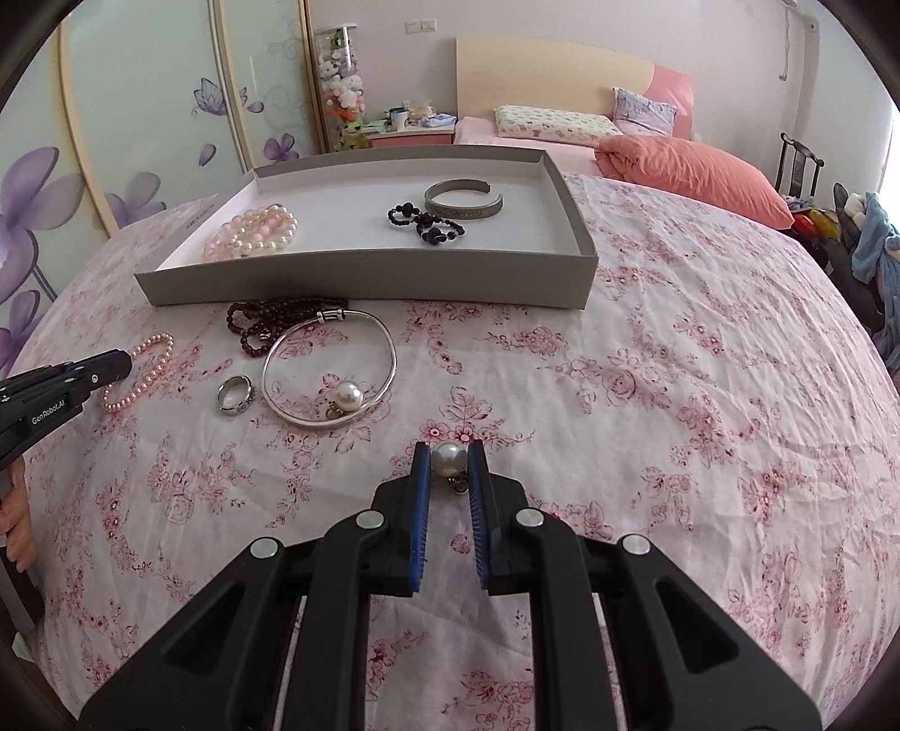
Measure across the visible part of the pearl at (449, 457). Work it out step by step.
True span ≈ 1.3 cm
Edge pixels: (449, 441), (449, 477)
Span in pixels = 477 - 441 = 36 px
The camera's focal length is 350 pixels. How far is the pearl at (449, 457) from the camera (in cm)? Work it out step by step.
Distance from the camera = focal length · true span / span in pixels = 350 · 1.3 / 36 = 12.6 cm
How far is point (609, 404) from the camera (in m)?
0.14
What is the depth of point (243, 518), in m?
0.11
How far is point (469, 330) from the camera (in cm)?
17.4
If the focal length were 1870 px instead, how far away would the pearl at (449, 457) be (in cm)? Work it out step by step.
Distance from the camera = focal length · true span / span in pixels = 1870 · 1.3 / 36 = 67.5 cm
